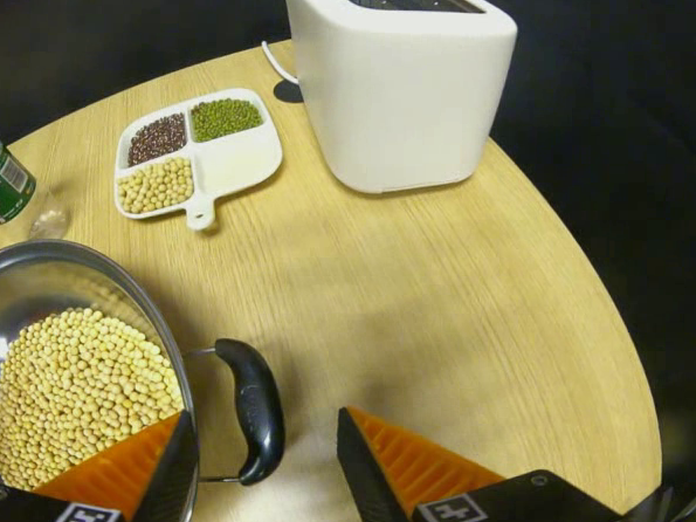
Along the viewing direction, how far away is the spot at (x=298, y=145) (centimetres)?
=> 30.6
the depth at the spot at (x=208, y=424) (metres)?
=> 0.192
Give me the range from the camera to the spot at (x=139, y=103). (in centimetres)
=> 36.1
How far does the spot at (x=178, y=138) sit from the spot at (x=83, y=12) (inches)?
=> 10.8
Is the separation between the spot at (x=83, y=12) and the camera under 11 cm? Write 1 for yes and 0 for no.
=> 0
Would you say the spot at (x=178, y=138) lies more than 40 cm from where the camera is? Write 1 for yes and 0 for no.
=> 0
